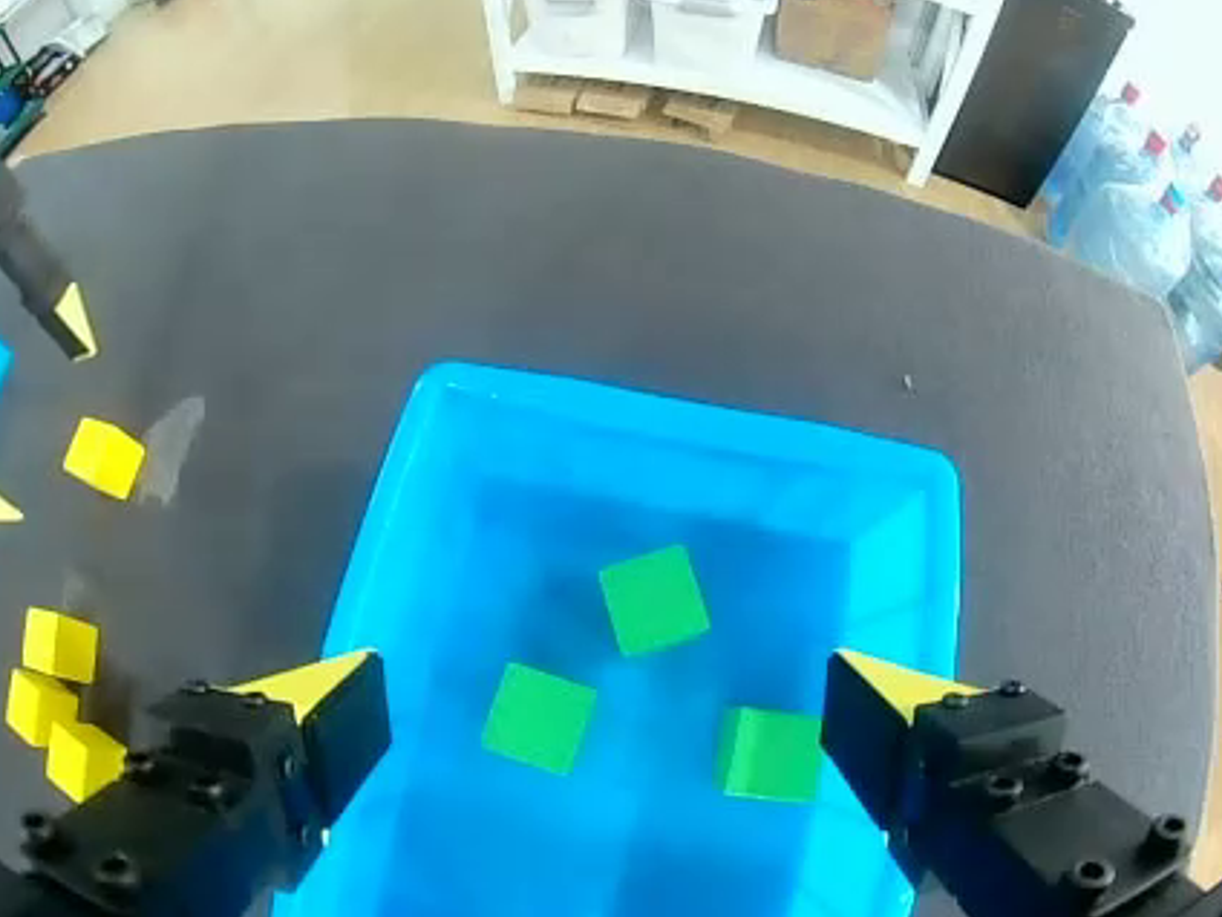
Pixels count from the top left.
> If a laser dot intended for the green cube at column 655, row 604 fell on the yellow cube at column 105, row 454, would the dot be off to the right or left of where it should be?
Left
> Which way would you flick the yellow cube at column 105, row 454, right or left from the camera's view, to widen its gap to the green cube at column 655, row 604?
Left
